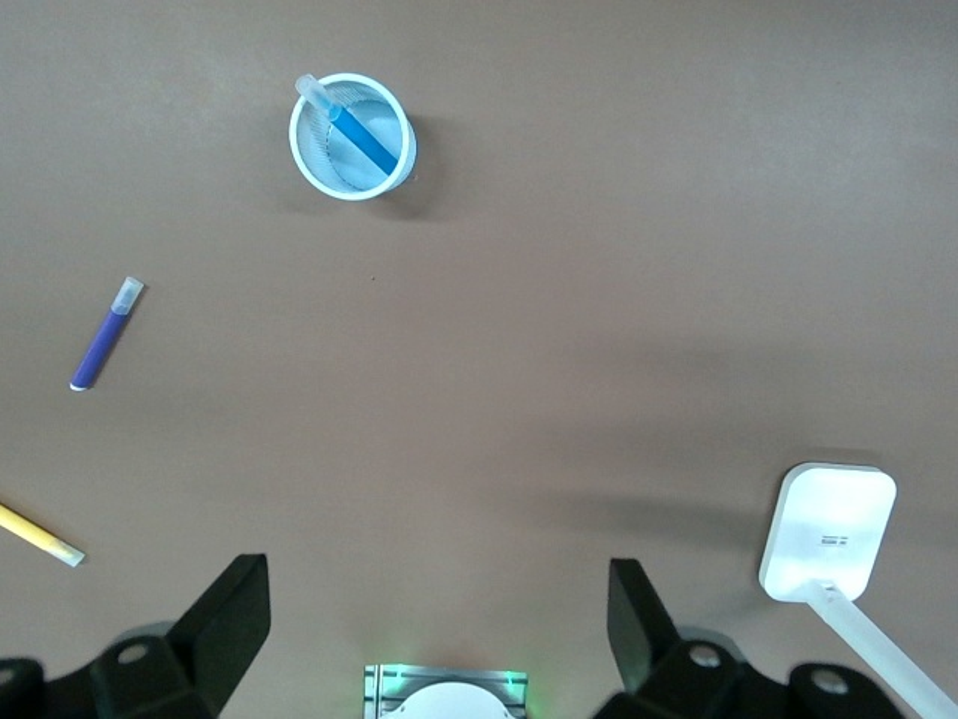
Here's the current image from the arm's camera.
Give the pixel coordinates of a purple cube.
The camera can't see the purple cube from here.
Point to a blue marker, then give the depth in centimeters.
(361, 137), 45.4 cm
